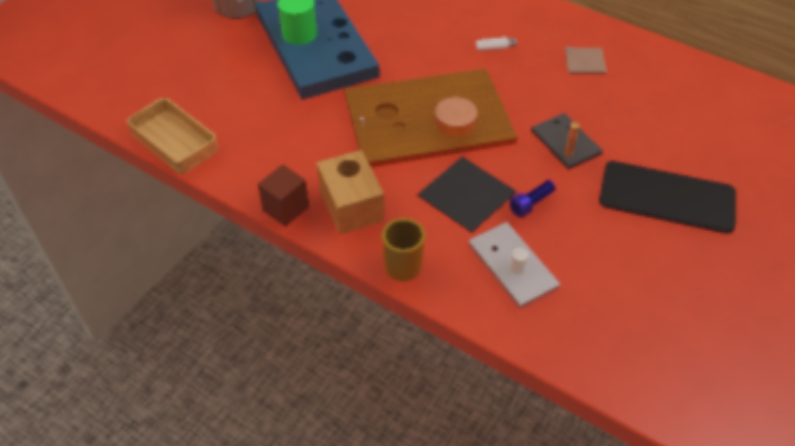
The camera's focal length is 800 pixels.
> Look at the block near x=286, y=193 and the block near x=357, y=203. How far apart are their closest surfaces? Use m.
Approx. 0.02 m.
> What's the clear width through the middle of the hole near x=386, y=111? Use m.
Approx. 0.03 m.
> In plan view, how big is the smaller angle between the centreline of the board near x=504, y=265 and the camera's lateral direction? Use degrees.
Approx. 60 deg.
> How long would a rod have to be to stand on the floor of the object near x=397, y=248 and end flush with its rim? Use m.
Approx. 0.05 m.
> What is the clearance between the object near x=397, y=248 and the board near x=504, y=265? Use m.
Approx. 0.05 m.
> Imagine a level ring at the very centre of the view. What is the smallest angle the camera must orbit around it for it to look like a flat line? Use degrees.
Approx. 51 deg.
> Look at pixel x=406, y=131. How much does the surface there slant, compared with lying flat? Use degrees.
Approx. 2 deg.
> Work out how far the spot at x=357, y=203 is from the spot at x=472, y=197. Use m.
Approx. 0.14 m.
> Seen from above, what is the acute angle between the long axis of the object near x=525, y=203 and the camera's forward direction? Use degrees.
Approx. 51 deg.
